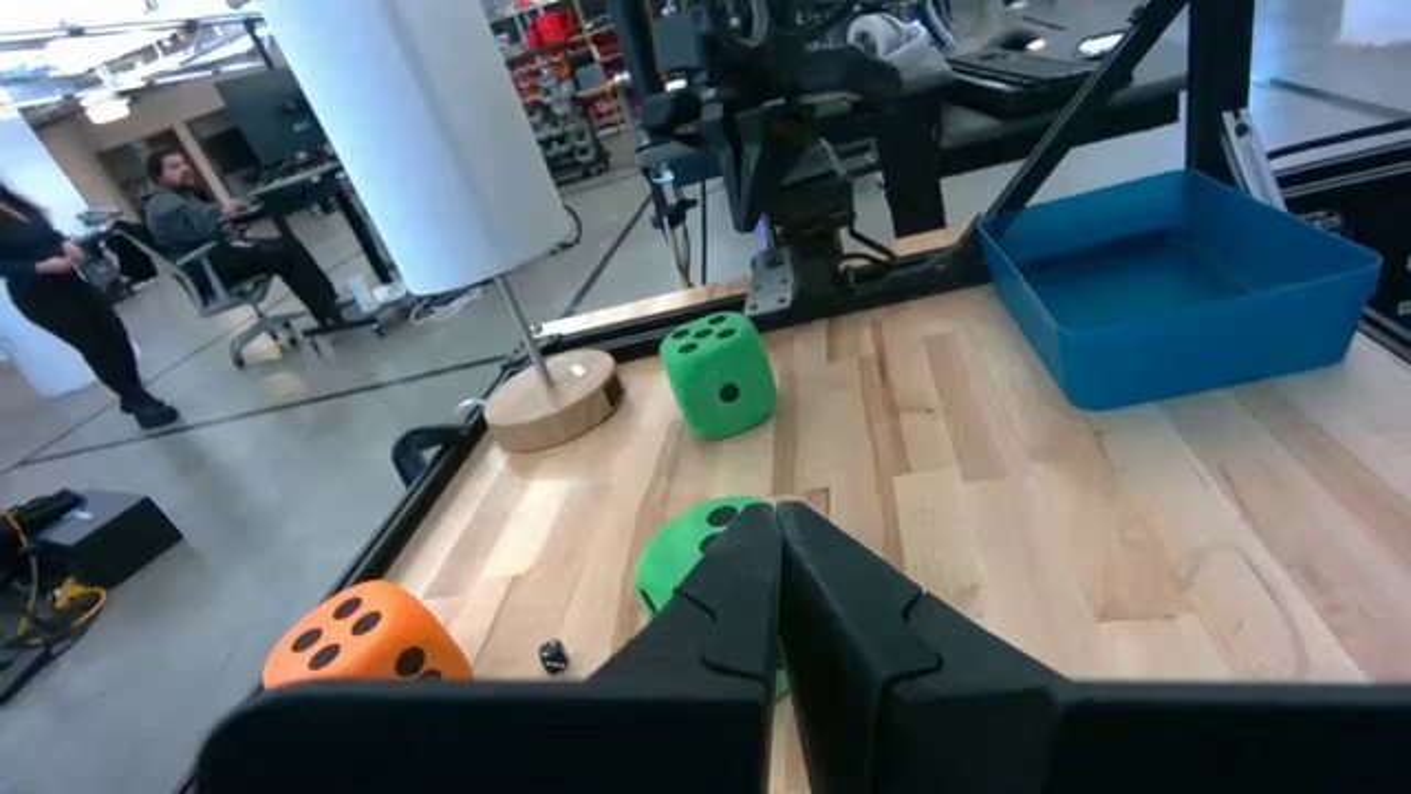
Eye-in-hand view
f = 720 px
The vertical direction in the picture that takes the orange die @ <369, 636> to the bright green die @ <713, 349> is up.
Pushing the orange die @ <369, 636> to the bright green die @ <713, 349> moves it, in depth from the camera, farther
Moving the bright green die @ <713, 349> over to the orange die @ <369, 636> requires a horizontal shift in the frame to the left.
